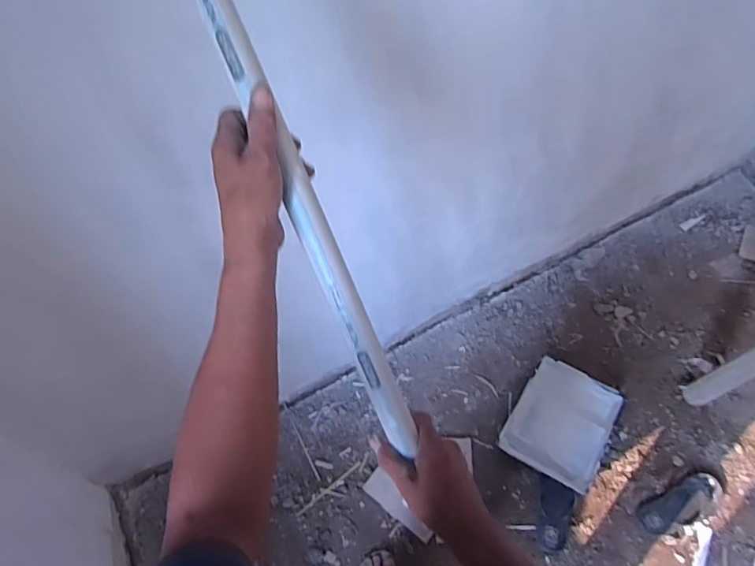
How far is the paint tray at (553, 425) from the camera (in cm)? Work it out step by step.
Endpoints: (587, 375), (535, 470)
True size ≈ 32.9 cm
Apparent size = √((587 − 535)² + (470 − 375)²) = 108 px
Focal length ≈ 510 px
Distance = focal length × true size ÷ apparent size = 510 × 32.9 ÷ 108 = 155.4 cm
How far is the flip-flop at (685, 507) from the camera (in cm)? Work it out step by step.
Endpoints: (643, 526), (720, 482)
True size ≈ 24.7 cm
Apparent size = √((720 − 643)² + (526 − 482)²) = 89 px
Distance = focal length × true size ÷ apparent size = 510 × 24.7 ÷ 89 = 141.5 cm
